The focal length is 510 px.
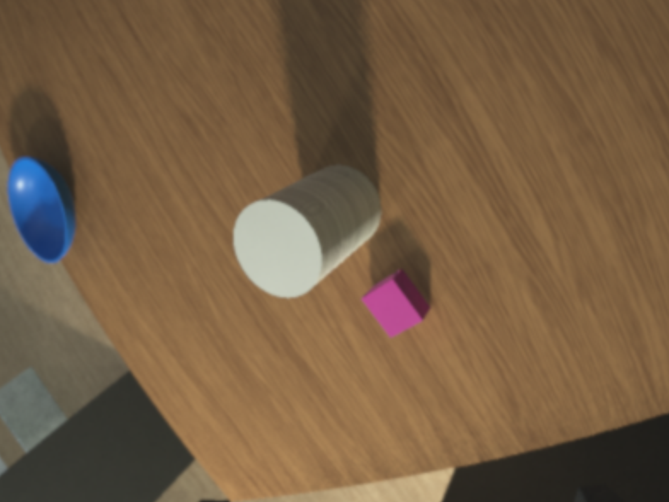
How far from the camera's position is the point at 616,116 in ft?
0.70

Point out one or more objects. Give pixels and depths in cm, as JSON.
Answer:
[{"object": "cylinder", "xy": [306, 229], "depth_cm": 23.0}, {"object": "bowl", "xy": [41, 209], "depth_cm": 44.4}, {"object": "block", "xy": [396, 303], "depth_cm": 29.0}]

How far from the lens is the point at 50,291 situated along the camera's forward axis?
1.85m

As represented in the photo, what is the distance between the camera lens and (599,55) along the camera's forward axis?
20.8 cm

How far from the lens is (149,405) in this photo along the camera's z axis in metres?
1.65

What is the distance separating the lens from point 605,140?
22.2cm

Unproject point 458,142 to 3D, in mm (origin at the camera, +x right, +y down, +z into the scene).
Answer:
(63, -57, 257)

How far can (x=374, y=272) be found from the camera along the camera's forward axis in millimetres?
309

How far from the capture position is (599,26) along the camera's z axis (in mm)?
203

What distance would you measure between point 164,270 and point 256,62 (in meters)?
0.19

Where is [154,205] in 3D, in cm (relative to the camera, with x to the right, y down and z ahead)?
(-13.7, -3.6, 37.5)

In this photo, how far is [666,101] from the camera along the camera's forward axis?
200 mm
